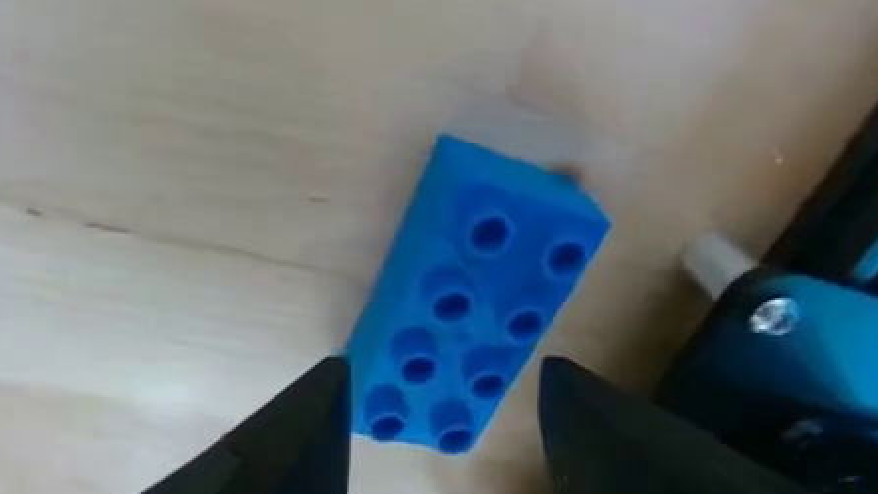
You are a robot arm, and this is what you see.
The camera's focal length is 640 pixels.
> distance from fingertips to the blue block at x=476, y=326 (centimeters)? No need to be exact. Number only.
2
